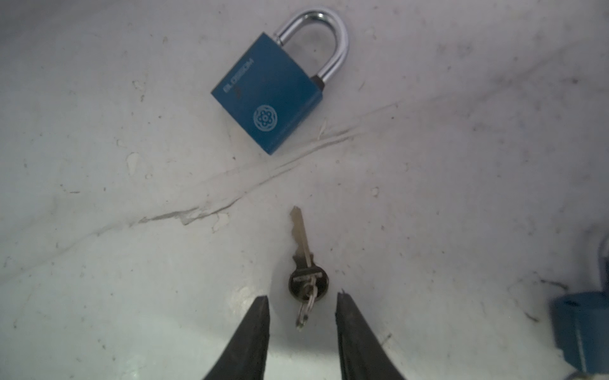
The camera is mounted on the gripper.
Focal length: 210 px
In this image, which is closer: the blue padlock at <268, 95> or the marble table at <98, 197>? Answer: blue padlock
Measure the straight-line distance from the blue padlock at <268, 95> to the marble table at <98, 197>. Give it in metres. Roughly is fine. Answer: 0.10
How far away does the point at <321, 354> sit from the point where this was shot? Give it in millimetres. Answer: 104
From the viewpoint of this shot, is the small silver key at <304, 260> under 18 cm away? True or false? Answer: True
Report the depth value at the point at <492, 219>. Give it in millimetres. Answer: 96
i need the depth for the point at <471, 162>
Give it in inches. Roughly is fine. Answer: 4
